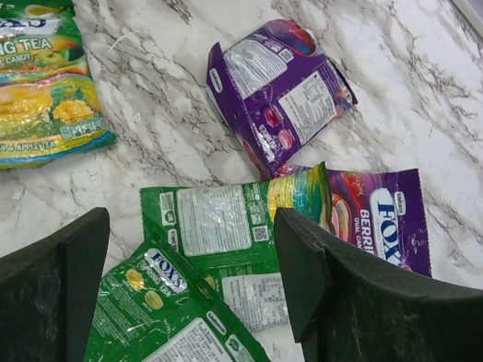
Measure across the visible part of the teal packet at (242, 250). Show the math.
Actual size ≈ 12.2 cm
Edge pixels: (233, 185), (254, 332)
Size in pixels = √((254 - 233)² + (332 - 185)²) = 148 px
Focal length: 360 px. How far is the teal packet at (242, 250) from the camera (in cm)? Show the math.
Depth = focal length × actual size / size in pixels = 360 × 12.2 / 148 = 29.7 cm
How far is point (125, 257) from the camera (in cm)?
30.9
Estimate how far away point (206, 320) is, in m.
0.284
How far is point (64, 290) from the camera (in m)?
0.100
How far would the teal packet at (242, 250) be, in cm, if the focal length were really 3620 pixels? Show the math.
Depth = focal length × actual size / size in pixels = 3620 × 12.2 / 148 = 298.4 cm
